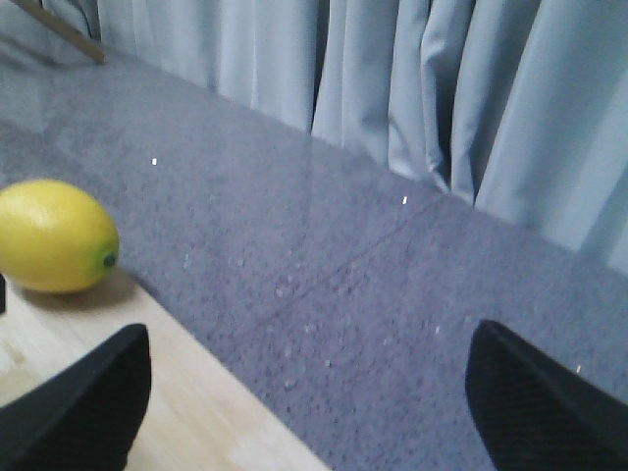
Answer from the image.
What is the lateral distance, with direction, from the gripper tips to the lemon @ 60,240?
14.2 cm left
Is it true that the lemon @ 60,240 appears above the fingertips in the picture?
yes
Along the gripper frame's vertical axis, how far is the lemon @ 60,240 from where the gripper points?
3.2 cm down
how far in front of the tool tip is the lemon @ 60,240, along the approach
approx. 15.3 cm
